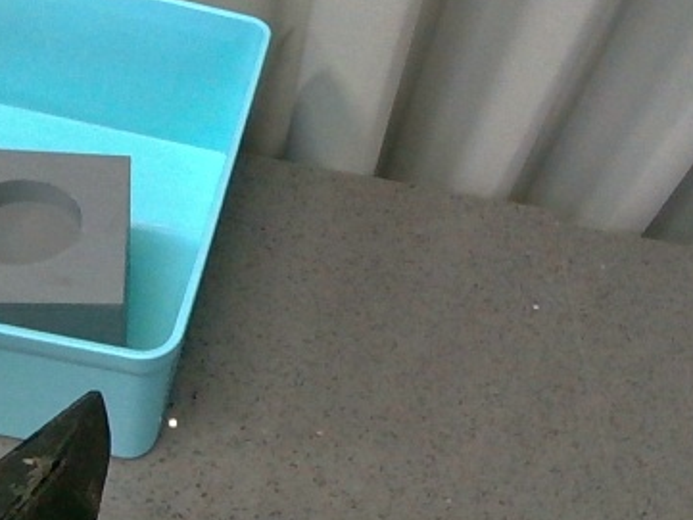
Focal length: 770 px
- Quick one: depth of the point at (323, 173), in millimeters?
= 516
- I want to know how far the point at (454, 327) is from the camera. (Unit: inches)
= 17.7
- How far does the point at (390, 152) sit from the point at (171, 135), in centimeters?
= 15.3
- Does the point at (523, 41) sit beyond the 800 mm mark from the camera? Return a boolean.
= false
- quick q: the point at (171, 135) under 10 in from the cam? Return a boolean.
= false
